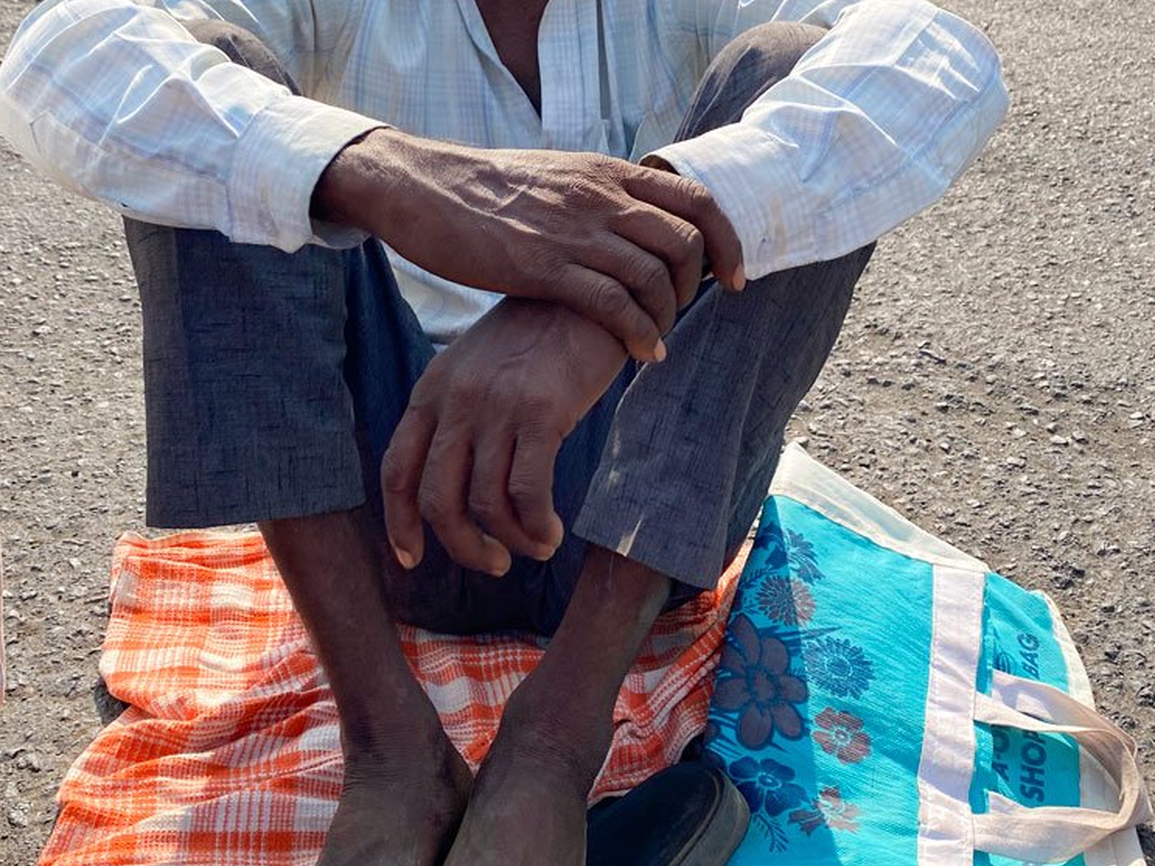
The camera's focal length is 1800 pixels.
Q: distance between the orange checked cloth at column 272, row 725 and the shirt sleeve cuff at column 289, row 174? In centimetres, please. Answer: Around 45.1 cm.
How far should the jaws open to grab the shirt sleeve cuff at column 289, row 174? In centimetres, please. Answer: Around 9.5 cm.
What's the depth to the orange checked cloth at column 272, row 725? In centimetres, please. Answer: Around 133.4 cm.
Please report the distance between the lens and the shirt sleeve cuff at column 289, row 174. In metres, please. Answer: Around 1.118 m.
